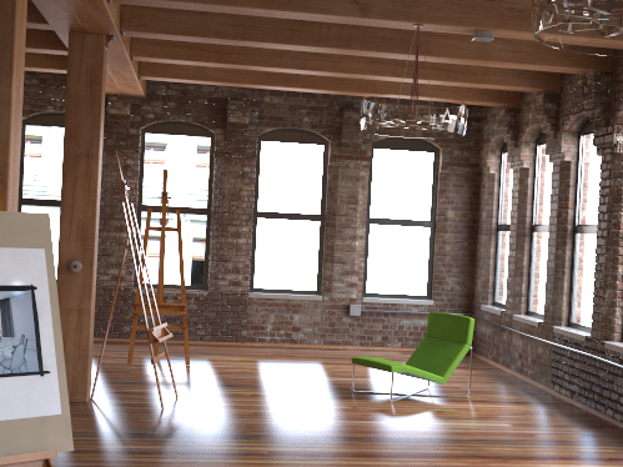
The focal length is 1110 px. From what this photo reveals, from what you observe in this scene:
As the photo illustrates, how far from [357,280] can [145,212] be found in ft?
9.41

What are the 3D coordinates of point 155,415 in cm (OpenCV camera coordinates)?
(-124, 146, 897)

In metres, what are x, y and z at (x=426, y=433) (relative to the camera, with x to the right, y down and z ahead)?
(0.90, 1.57, 8.60)

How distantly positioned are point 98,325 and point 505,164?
5.57 m

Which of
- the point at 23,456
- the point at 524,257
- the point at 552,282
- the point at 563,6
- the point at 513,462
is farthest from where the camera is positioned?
the point at 524,257

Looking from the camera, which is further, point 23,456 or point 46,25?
point 46,25

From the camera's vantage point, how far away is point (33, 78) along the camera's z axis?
46.1 ft

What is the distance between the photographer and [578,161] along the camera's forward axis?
11200 millimetres

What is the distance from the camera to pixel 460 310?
48.2ft

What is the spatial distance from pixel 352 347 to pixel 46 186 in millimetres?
4400

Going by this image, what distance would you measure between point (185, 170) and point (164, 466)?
305 inches

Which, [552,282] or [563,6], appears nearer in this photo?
[563,6]

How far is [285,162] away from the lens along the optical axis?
14608mm

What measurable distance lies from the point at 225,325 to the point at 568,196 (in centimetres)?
513

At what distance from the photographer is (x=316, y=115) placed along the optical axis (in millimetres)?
14419

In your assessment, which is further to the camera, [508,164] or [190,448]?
[508,164]

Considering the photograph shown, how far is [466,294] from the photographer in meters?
14.7

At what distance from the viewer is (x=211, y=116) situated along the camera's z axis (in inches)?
562

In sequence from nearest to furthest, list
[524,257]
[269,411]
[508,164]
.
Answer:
[269,411]
[524,257]
[508,164]

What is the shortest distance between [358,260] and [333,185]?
1.04 meters

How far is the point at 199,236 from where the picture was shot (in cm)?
1448

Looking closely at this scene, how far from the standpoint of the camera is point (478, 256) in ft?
47.5

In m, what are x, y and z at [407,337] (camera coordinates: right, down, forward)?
(1.28, 1.38, 14.61)
